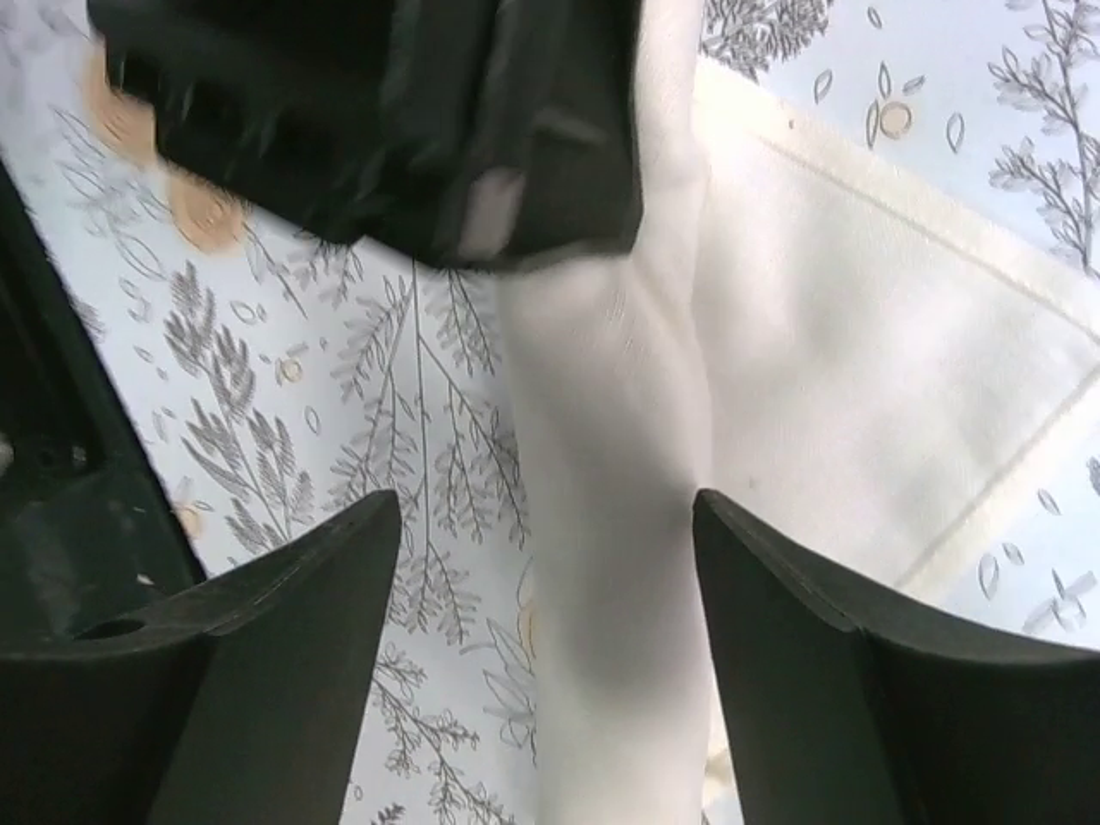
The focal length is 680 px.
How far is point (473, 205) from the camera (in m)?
0.08
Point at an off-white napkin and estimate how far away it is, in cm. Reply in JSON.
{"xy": [818, 342], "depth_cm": 17.4}
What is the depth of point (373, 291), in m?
0.20
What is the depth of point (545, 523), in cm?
17.5
